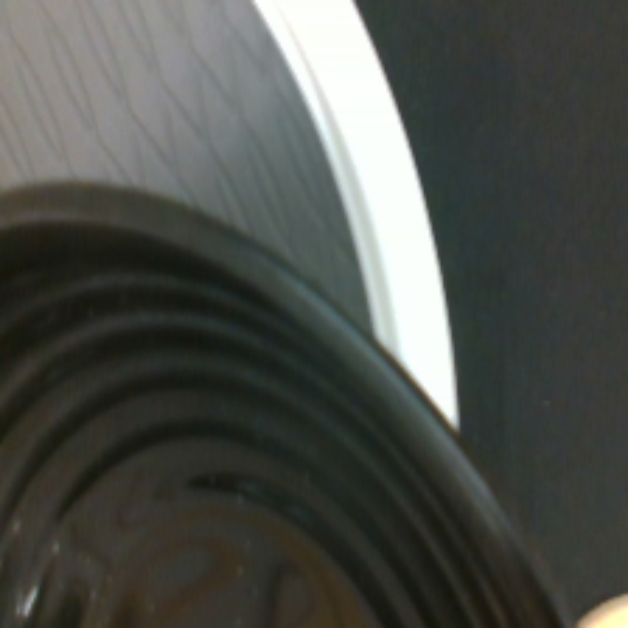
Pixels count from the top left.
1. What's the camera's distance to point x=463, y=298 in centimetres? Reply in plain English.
It's about 18.1 centimeters away.
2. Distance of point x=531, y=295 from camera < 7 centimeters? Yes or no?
No.
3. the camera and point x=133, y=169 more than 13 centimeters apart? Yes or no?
Yes.
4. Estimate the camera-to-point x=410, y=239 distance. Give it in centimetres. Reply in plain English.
17.8 centimeters from the camera.
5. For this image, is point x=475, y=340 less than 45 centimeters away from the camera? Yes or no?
Yes.
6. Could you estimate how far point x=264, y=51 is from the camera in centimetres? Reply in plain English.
17.6 centimeters from the camera.
